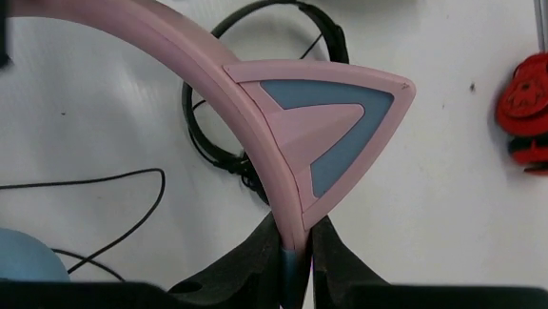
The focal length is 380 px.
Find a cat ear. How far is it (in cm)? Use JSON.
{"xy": [333, 114], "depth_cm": 10.8}
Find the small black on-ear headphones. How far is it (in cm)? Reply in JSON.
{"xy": [235, 164], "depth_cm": 32.6}
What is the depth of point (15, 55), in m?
0.273
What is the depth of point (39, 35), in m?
0.278
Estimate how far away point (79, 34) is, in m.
0.288
